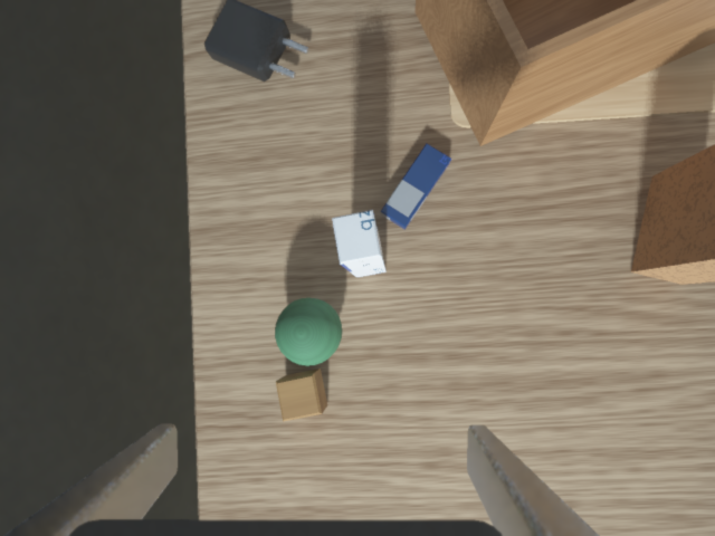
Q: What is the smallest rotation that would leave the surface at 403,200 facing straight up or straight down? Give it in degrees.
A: 0 degrees
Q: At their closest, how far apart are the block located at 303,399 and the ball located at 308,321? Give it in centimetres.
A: 0.5cm
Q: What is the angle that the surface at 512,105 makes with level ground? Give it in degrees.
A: 90 degrees
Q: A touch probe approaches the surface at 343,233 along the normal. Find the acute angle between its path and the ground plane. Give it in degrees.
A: 90 degrees
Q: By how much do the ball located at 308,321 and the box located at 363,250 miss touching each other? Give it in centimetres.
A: 2.3cm
